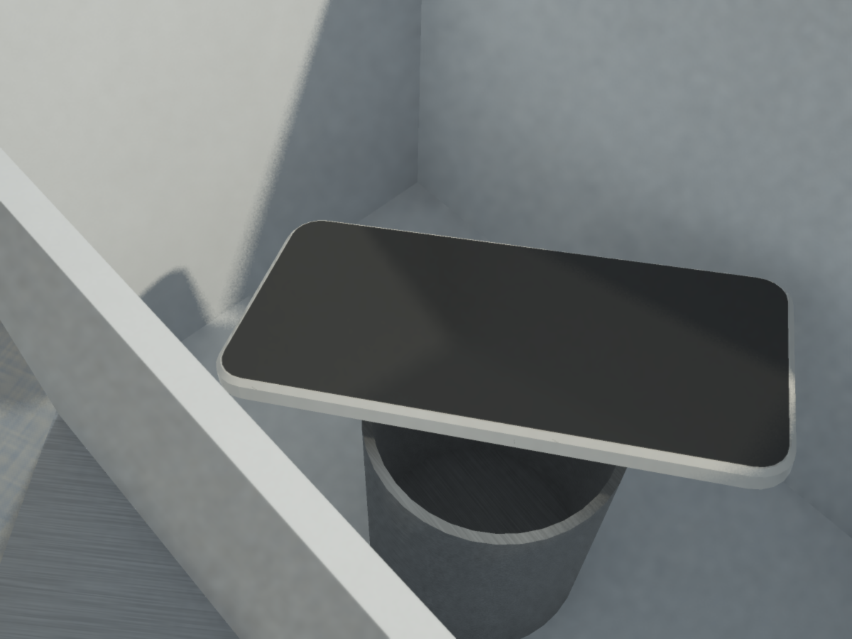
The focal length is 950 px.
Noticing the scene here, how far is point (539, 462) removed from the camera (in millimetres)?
363

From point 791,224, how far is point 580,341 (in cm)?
8.1

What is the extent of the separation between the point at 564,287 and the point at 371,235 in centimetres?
6.7

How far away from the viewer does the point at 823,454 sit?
1.133ft

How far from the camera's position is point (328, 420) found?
38.4 centimetres

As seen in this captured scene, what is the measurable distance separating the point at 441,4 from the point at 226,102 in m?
0.094

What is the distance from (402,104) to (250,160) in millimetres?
81

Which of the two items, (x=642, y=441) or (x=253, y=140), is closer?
(x=642, y=441)

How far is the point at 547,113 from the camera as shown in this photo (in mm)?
353

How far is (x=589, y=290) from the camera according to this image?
28.6cm

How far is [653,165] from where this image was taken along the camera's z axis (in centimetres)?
32.6

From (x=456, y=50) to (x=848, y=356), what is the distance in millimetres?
185

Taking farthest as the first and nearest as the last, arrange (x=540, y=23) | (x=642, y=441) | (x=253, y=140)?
(x=253, y=140), (x=540, y=23), (x=642, y=441)

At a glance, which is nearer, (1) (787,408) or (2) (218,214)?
(1) (787,408)

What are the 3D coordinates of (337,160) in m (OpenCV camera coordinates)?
(-0.037, -0.067, 0.401)

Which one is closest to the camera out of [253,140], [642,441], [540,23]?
[642,441]

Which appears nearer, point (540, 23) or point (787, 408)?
point (787, 408)

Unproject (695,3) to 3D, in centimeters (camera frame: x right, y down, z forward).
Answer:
(7.8, -9.1, 27.3)

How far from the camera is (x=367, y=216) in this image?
446 mm

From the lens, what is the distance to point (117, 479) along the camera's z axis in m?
0.344

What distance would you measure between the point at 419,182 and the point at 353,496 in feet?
0.541

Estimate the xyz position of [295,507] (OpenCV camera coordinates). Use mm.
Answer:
(-18, 26, 132)

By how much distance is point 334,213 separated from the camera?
1.394ft
